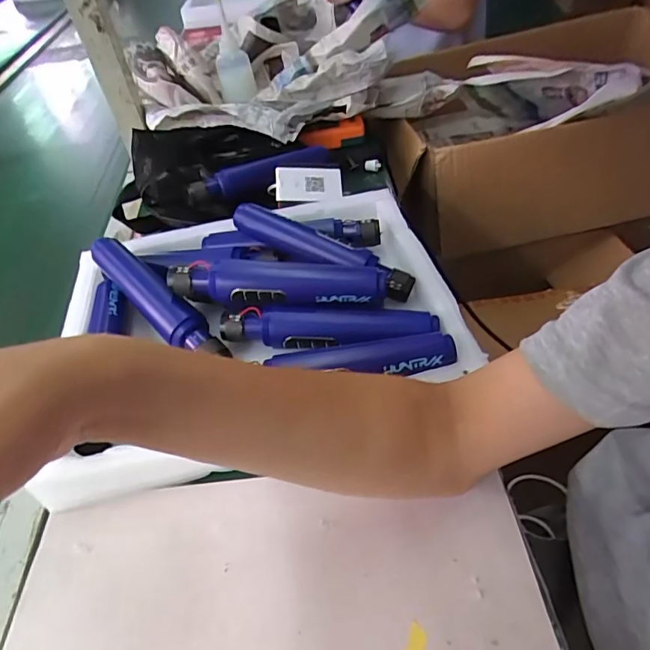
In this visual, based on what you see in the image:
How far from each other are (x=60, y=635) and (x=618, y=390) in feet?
1.244

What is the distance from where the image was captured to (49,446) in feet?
0.564

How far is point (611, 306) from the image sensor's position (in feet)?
0.885

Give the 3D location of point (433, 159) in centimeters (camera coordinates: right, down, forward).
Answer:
(16.3, -24.7, 71.9)

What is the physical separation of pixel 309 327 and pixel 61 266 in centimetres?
71.7

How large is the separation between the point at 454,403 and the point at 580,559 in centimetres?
22.7

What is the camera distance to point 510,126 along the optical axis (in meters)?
0.994

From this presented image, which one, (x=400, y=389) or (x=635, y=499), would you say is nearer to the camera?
(x=400, y=389)

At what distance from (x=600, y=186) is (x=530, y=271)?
0.173m

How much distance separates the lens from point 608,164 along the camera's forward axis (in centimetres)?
72.8

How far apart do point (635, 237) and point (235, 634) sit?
0.873 meters

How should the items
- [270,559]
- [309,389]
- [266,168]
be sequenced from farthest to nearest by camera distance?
[266,168], [270,559], [309,389]

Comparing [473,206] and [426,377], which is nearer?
[426,377]

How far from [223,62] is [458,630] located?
0.871m

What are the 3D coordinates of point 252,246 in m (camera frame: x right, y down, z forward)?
(-0.076, -0.082, 0.503)

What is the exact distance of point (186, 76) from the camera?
2.741ft

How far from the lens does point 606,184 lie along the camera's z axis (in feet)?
2.458

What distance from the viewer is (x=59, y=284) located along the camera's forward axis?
0.961 meters

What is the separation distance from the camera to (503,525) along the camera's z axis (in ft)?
1.086

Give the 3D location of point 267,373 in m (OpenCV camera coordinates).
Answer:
(-0.030, 0.025, 0.253)

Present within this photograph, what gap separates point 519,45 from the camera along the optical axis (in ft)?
3.218

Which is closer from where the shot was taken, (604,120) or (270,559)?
(270,559)

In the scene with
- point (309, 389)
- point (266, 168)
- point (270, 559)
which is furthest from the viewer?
point (266, 168)
